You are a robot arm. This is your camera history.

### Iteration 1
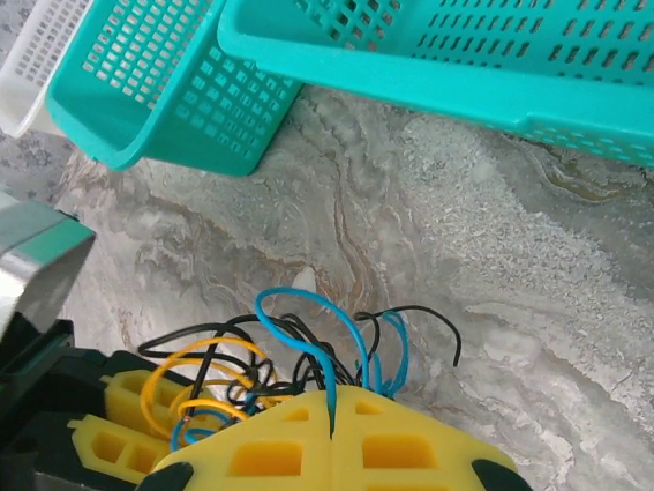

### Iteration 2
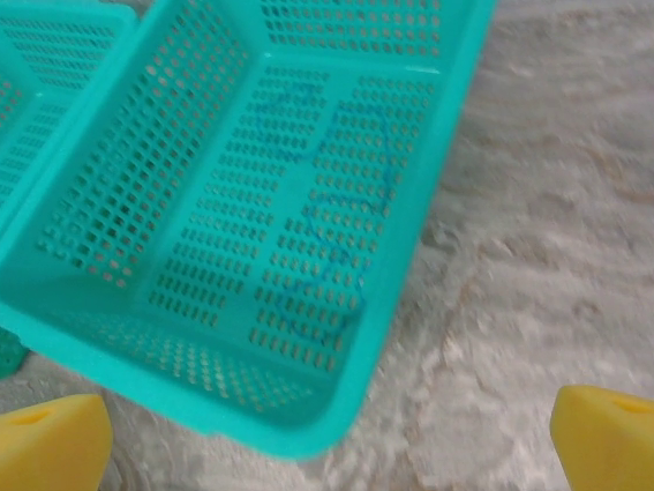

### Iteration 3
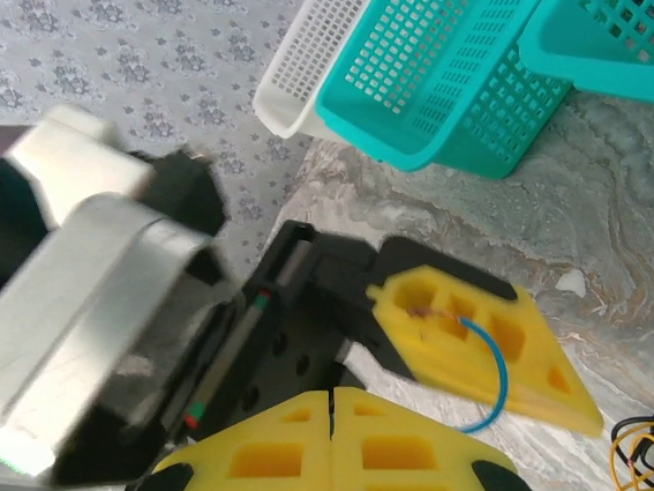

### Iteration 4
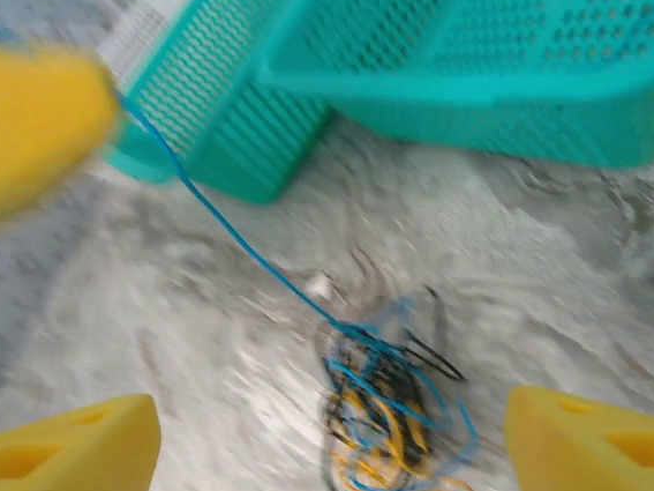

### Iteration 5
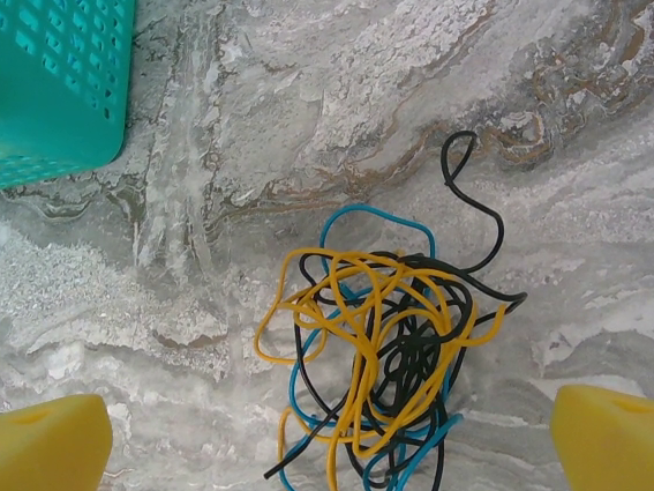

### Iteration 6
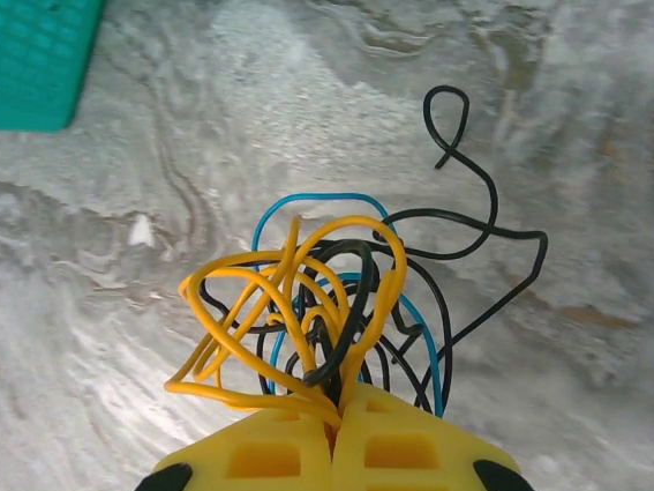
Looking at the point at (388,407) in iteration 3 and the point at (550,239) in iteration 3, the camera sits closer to the point at (388,407) in iteration 3.
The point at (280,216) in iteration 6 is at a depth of 19.3 centimetres.
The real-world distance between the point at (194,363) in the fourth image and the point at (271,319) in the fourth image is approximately 8.7 centimetres.
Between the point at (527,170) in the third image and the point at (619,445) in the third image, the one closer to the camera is the point at (619,445) in the third image.
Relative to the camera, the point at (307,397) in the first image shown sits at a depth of 8.6 centimetres.
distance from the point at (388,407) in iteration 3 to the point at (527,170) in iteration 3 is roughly 34.1 centimetres
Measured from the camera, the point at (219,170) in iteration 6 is 21.7 centimetres away.
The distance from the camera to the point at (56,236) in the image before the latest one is 24.5 centimetres.
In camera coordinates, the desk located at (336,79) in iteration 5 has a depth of 20.6 centimetres.
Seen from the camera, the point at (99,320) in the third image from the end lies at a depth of 51.8 centimetres.
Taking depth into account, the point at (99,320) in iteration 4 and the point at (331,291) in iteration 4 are 33.7 centimetres apart.
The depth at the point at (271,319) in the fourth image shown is 34.3 centimetres.
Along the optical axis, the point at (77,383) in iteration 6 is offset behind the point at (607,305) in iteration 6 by 14.0 centimetres.
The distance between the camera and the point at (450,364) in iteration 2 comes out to 29.4 centimetres.
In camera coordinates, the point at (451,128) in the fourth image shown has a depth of 26.6 centimetres.
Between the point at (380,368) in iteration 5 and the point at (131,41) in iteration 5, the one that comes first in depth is the point at (380,368) in iteration 5.
